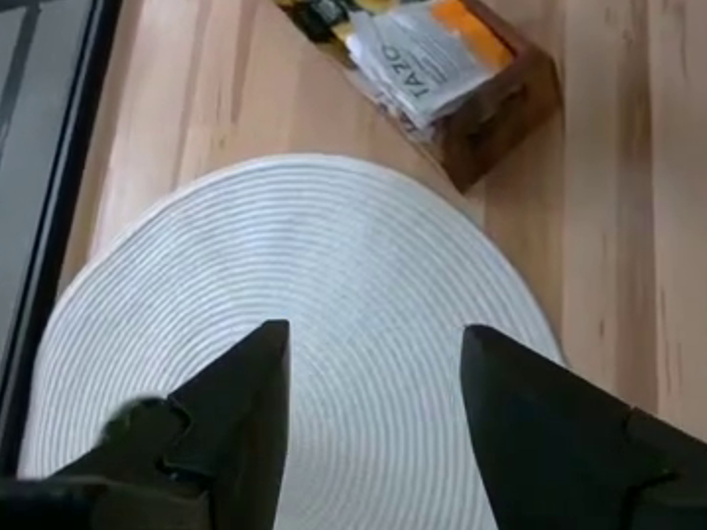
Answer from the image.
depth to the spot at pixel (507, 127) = 351mm
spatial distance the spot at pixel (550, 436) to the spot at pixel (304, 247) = 334mm
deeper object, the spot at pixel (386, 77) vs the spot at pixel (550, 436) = The spot at pixel (386, 77)
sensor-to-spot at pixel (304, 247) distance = 404mm
